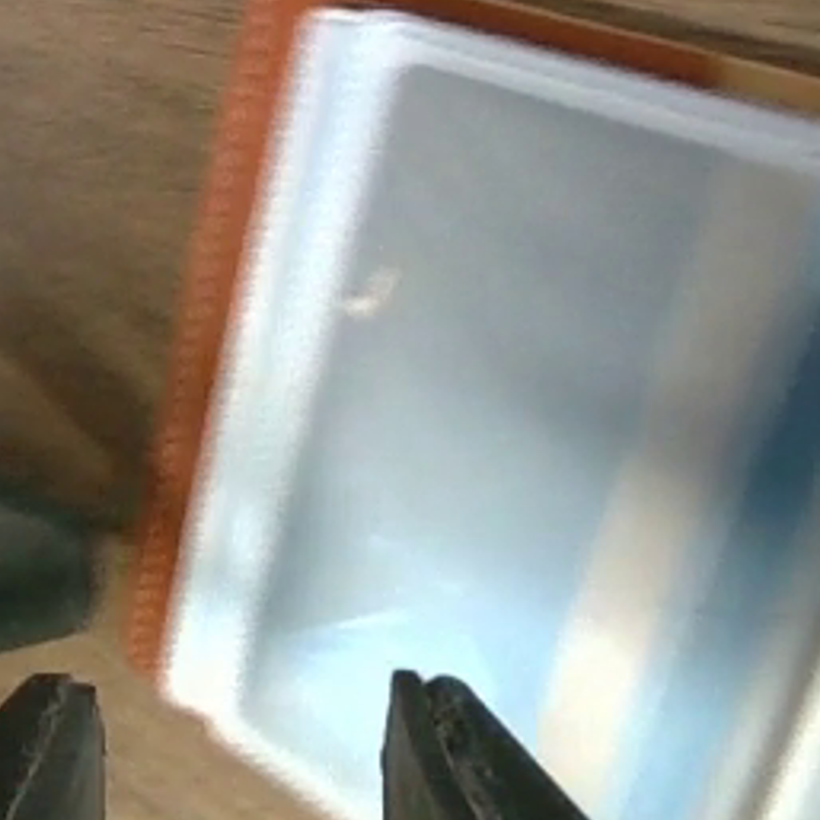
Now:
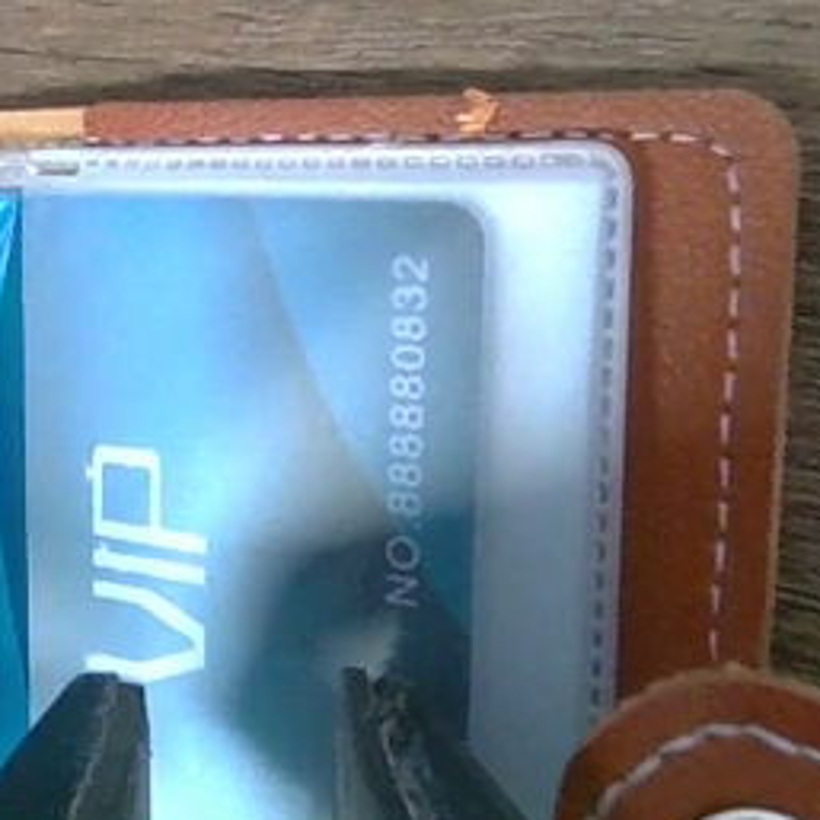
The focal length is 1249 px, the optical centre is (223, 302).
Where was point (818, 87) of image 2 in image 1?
out of view
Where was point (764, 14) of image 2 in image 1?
out of view
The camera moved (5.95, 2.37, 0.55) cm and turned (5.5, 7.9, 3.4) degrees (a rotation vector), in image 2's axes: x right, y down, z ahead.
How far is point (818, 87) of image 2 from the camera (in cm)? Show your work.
In image 1: out of view, so can't triangulate
Depth ~ 8.5 cm
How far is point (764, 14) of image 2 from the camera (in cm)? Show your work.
In image 1: out of view, so can't triangulate
Depth ~ 8.7 cm
